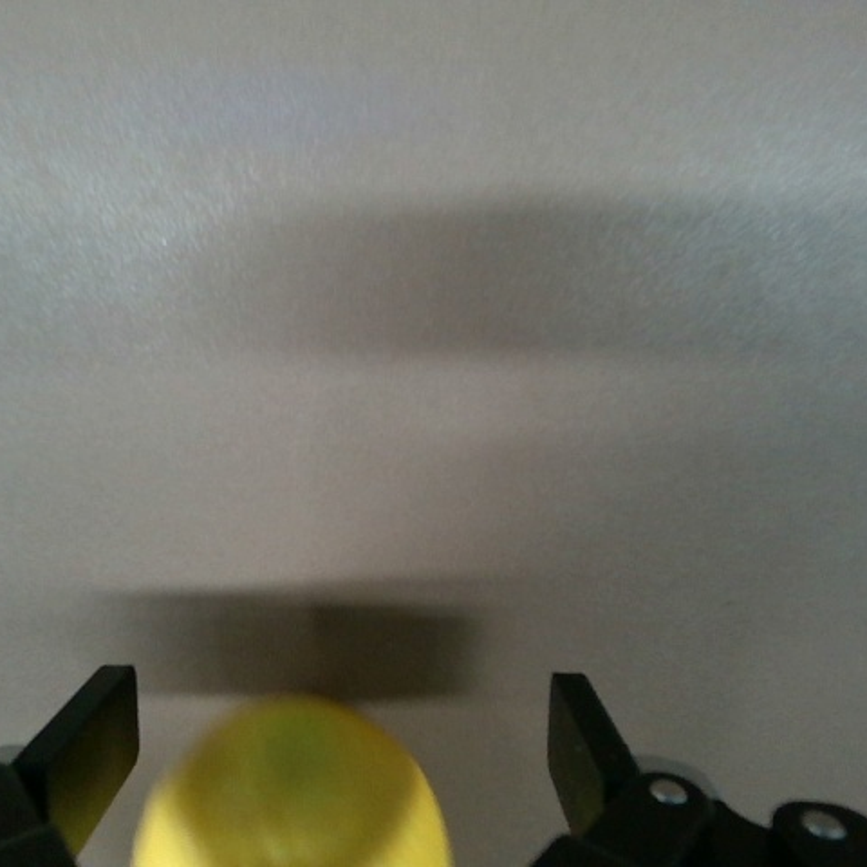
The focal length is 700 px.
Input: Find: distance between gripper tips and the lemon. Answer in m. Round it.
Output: 0.04 meters
